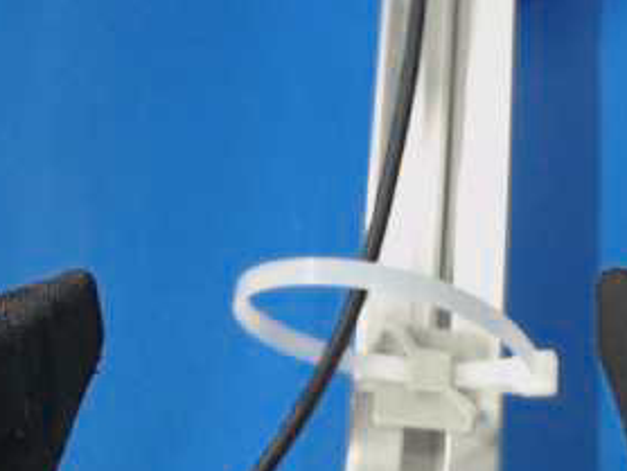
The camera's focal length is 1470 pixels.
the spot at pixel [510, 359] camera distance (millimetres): 269
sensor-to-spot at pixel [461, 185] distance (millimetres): 301
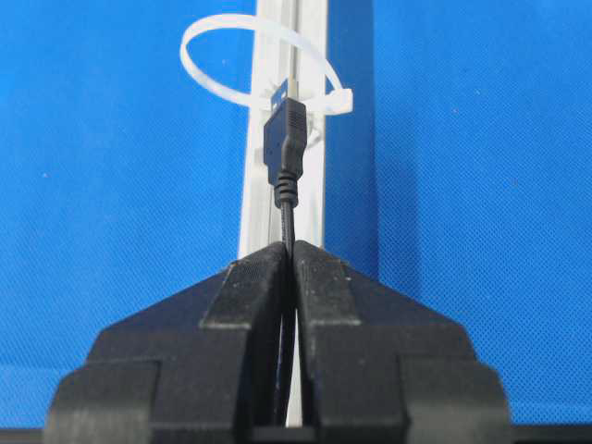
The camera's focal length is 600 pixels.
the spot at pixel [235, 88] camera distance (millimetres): 264
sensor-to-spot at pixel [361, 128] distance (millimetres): 256
